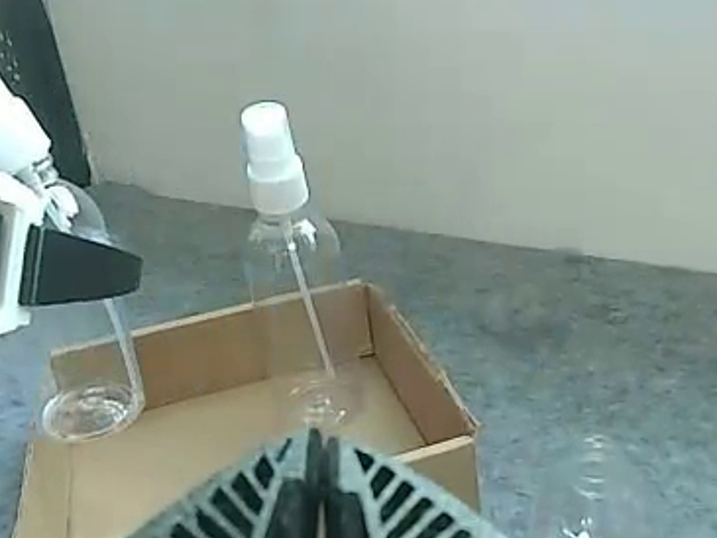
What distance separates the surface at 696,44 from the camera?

41.7 centimetres

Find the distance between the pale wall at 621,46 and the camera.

43.9 centimetres

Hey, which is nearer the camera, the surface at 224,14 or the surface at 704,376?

The surface at 704,376

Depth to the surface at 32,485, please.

32.7 centimetres

